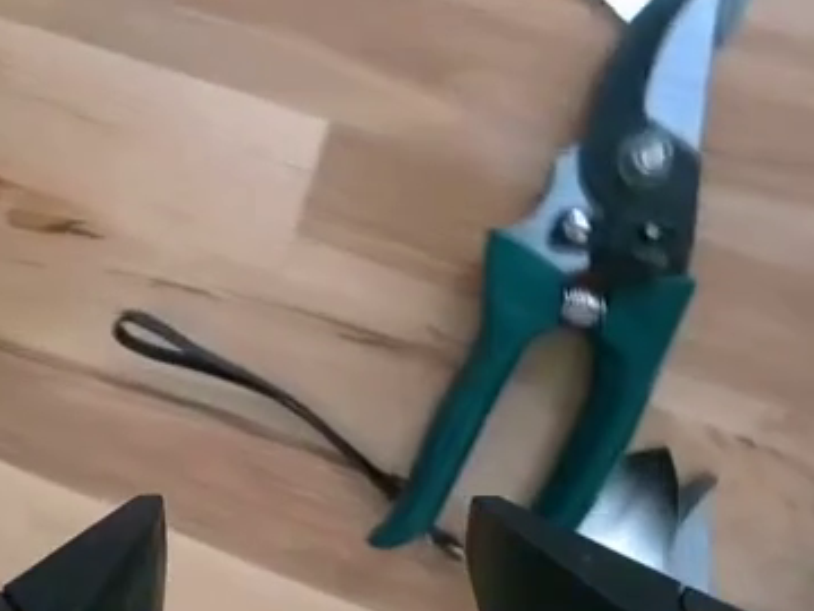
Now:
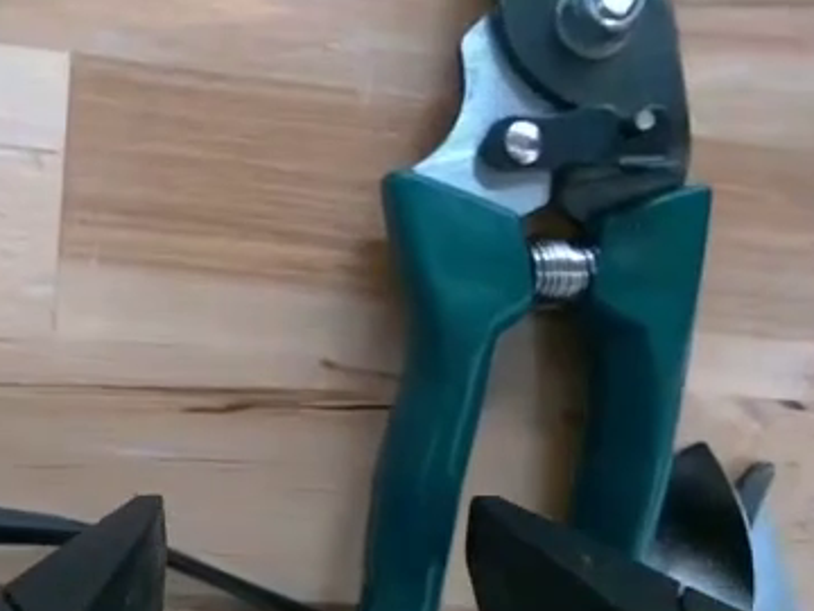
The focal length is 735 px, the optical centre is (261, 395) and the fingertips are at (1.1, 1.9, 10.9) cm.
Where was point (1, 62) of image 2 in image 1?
[289, 118]
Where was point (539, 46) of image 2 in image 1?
[604, 173]
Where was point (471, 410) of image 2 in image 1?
[500, 374]
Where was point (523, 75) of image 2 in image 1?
[590, 188]
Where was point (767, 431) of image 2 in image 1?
[723, 454]
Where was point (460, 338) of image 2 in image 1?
[504, 335]
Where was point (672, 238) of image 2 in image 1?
[660, 307]
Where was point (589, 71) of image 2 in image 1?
[631, 195]
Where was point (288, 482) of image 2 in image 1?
[391, 393]
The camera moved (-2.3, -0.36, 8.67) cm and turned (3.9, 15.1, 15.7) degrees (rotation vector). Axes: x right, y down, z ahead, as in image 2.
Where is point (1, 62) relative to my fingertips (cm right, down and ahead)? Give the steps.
In image 1: (289, 118)
Lens distortion: small
With the camera's turn undone = (289, 118) rotated by (-3.9, -15.1, -15.7) degrees = (25, 194)
Parallax in y = 194 - 62 = 132 px
Pixels from centre = 194 - 395 = -201 px
Depth = (focal length * move down - pixels from centre * move ahead) / parallax = (735 * (-0.36) - (-201) * 8.67) / 132 = (-264.6 - (-1742.67)) / 132 = 1478.07 / 132 = 11.2 cm
Right of the camera = (x - centre x) * depth / focal length = (1 - 261) * 11.2 / 735 = -4.0 cm
Down from the camera = (y - centre y) * depth / focal length = (62 - 395) * 11.2 / 735 = -5.1 cm
Offset = (right, down, depth) - fingertips = (-4.0, -5.1, 11.2) - (1.1, 1.9, 10.9) = (-5.1, -7.0, 0.3) cm
Is that point where the fingertips would close? no
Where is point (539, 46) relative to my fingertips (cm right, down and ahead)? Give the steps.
In image 1: (604, 173)
Lens distortion: small
With the camera's turn undone = (604, 173) rotated by (-3.9, -15.1, -15.7) degrees = (329, 188)
Parallax in x = 329 - 539 = -210 px
Pixels from centre = 329 - 261 = 68 px
Depth = (focal length * move right - pixels from centre * move ahead) / parallax = (735 * (-2.3) - 68 * 8.67) / (-210) = (-1690.5 - 589.56) / (-210) = -2280.06 / (-210) = 10.9 cm
Right of the camera = (x - centre x) * depth / focal length = (539 - 261) * 10.9 / 735 = 4.1 cm
Down from the camera = (y - centre y) * depth / focal length = (46 - 395) * 10.9 / 735 = -5.2 cm
Offset = (right, down, depth) - fingertips = (4.1, -5.2, 10.9) - (1.1, 1.9, 10.9) = (3.0, -7.1, 0.0) cm
Is that point where the fingertips would close? no
